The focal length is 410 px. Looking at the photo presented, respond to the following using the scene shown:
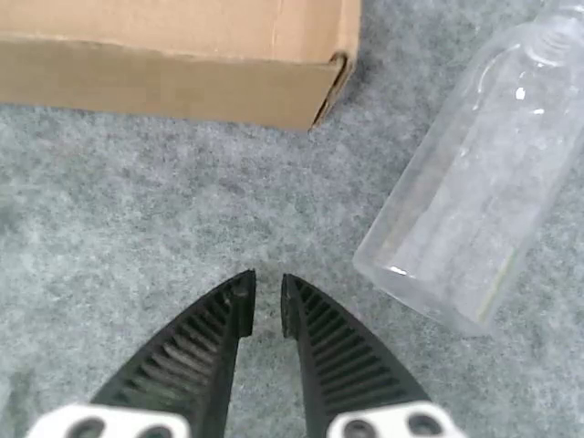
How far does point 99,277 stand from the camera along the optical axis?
135 millimetres

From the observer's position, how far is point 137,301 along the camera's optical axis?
0.445 feet

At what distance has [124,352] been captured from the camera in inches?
5.25

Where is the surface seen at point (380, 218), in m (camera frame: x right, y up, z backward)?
(0.028, 0.000, -0.145)

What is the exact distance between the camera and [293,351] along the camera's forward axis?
13.9 cm

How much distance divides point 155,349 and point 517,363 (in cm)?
12.3

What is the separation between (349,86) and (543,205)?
0.270ft

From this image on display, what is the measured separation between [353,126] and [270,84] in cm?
4.3

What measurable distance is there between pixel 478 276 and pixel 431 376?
39 millimetres

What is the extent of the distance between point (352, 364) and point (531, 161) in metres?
0.109

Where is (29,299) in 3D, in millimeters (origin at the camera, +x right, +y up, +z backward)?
(-87, -26, -132)

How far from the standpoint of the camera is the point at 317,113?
0.433 ft

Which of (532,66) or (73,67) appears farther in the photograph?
(532,66)

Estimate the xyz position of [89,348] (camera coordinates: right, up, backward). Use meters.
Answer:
(-0.067, -0.041, -0.133)

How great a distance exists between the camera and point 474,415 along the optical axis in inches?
5.62

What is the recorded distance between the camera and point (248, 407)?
0.445ft

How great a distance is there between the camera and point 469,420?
14.2 centimetres

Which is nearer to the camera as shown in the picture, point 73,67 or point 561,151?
point 73,67

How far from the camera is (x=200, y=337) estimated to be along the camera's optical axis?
98mm

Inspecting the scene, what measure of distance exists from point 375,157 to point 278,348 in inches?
2.92
